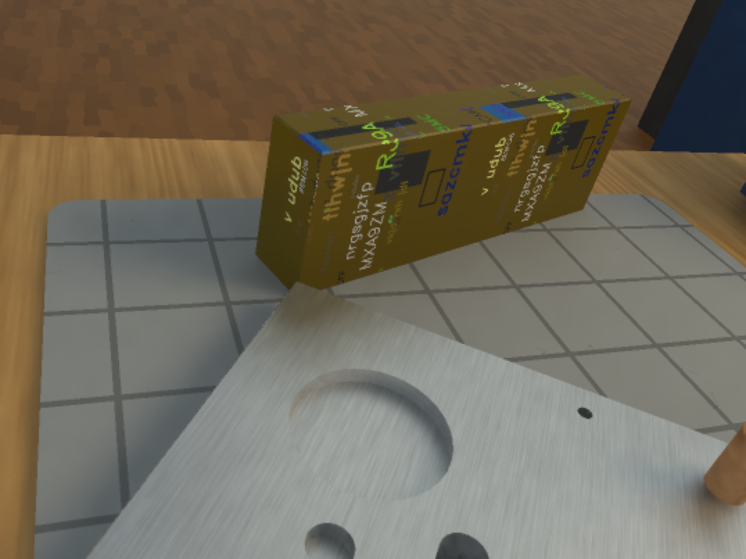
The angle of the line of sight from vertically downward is 55 degrees.
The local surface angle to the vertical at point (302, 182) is 0 degrees.
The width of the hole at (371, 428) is 5.0 cm.
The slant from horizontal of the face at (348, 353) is 0 degrees.
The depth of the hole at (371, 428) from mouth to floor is 0.6 cm.
